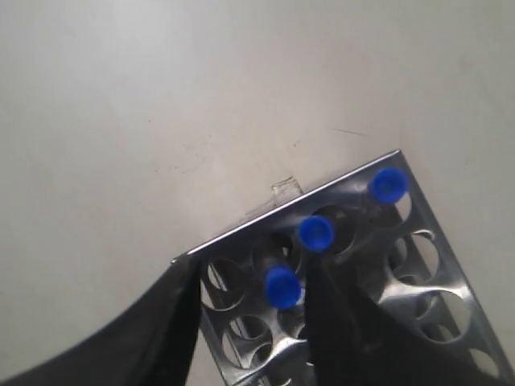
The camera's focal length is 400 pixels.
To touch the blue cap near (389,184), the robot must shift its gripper 0.046 metres right, 0.022 metres up and 0.025 metres forward.
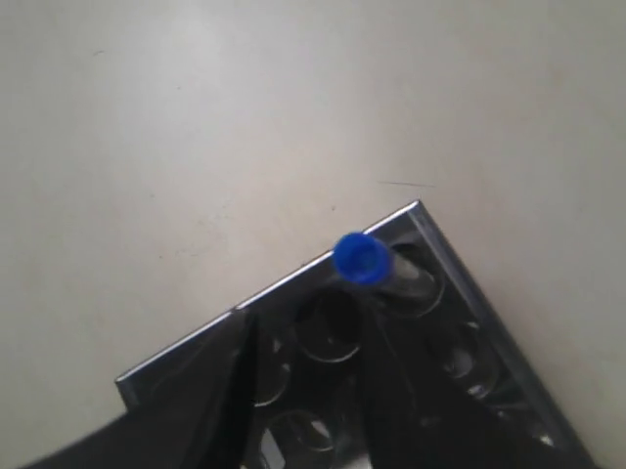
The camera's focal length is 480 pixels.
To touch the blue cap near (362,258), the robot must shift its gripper 0.012 metres right, 0.024 metres up and 0.001 metres back.
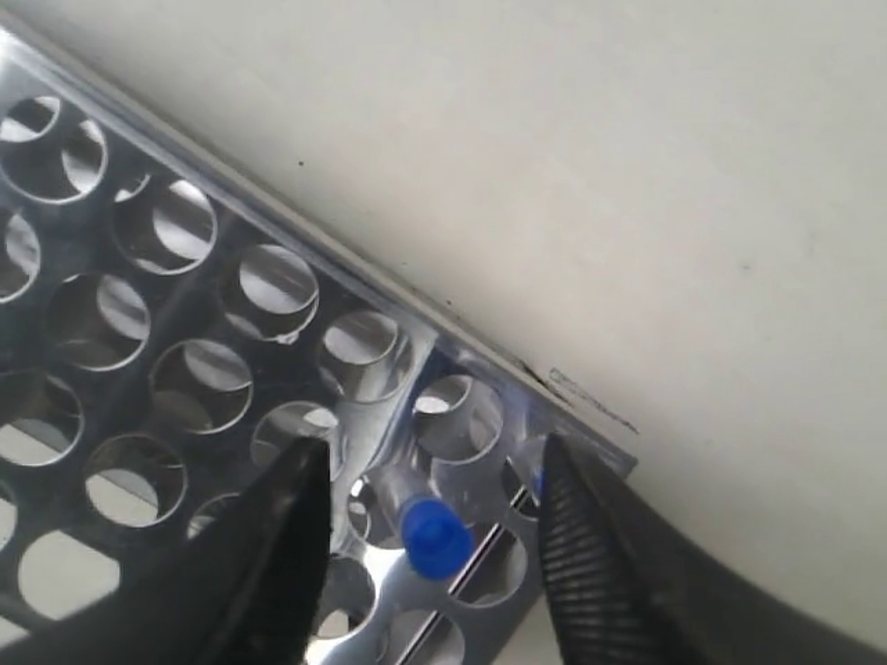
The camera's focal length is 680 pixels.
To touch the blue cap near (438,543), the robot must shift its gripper 0.000 metres right, 0.015 metres down and 0.004 metres forward.
